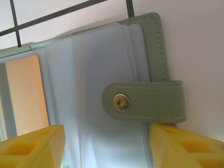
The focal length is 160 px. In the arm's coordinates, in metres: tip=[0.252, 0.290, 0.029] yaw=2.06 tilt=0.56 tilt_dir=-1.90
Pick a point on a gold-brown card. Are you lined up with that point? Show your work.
Gold-brown card: pixel (26, 92)
Going straight down, the gripper lands at: (112, 126)
Error right in the image ≈ -0.073 m
Error up in the image ≈ 0.018 m
Image right, in the arm's axes = (cos(yaw), sin(yaw)) = (cos(2.06), sin(2.06)) = (-0.470, 0.883)
Image up, in the arm's axes = (-sin(yaw), cos(yaw)) = (-0.883, -0.470)
Move = error right * image right + error up * image up = -0.073 * (-0.470, 0.883) + 0.018 * (-0.883, -0.470) = (0.018, -0.073) m
Target = tip + move = (0.252, 0.290) + (0.018, -0.073) = (0.270, 0.217) m
Distance to move = sqrt(0.018^2 + (-0.073)^2) = 0.075 m
Lined up (within 0.02 m)? 0.075 >= 0.02, so no
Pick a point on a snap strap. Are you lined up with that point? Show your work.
Snap strap: pixel (147, 102)
Going straight down, the gripper lands at: (112, 126)
Error right in the image ≈ 0.024 m
Error up in the image ≈ 0.020 m
Image right, in the arm's axes = (cos(yaw), sin(yaw)) = (cos(2.06), sin(2.06)) = (-0.470, 0.883)
Image up, in the arm's axes = (-sin(yaw), cos(yaw)) = (-0.883, -0.470)
Move = error right * image right + error up * image up = 0.024 * (-0.470, 0.883) + 0.020 * (-0.883, -0.470) = (-0.029, 0.012) m
Target = tip + move = (0.252, 0.290) + (-0.029, 0.012) = (0.223, 0.302) m
Distance to move = sqrt((-0.029)^2 + 0.012^2) = 0.031 m
Lined up (within 0.02 m)? 0.031 >= 0.02, so no
